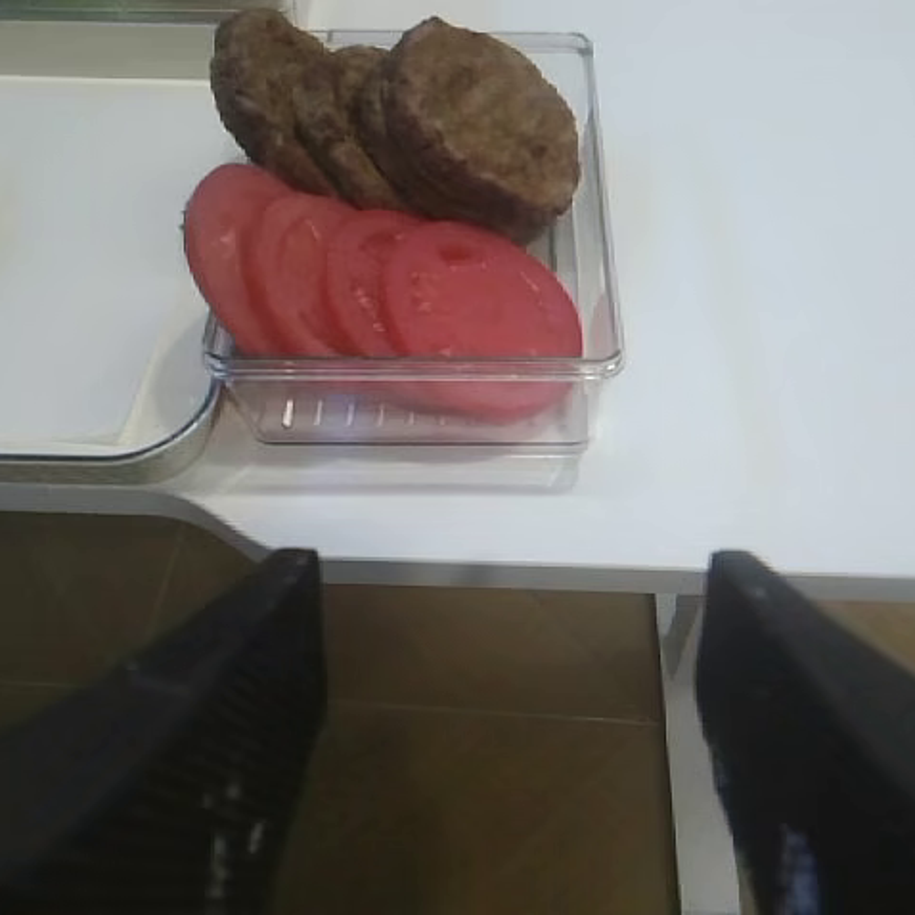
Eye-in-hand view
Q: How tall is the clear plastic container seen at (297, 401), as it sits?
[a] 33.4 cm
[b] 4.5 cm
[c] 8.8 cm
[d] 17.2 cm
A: b
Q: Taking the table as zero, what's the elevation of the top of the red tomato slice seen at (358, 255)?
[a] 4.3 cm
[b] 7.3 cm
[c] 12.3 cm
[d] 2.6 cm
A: a
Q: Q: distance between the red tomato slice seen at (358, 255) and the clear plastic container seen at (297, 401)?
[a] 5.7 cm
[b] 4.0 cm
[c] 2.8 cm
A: a
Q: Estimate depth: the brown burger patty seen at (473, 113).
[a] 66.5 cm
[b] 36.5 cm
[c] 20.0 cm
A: b
